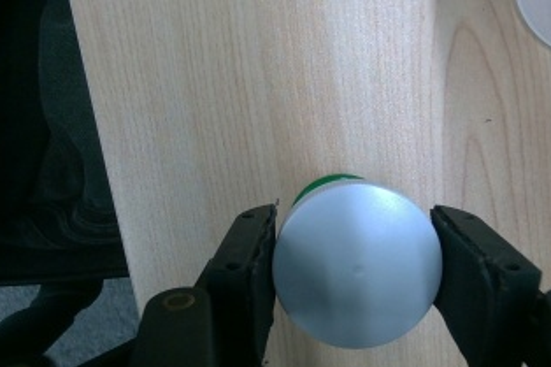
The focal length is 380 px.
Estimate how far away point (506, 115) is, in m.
0.138
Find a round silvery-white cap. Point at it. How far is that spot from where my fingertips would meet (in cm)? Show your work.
Where the fingertips would meet: pixel (350, 232), depth ≈ 11.2 cm
Round silvery-white cap: pixel (353, 264), depth ≈ 8.5 cm
Forward = object depth - fingertip depth = 8.5 - 11.2 = -2.7 cm
Right of the fingertips ≈ -0.1 cm
Down from the fingertips ≈ 0.5 cm
Straight-line distance = √(forward² + right² + down²) = √((-2.7)² + (-0.1)² + 0.5²) = 2.7 cm
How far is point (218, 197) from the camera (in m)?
0.142
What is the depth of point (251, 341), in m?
0.075
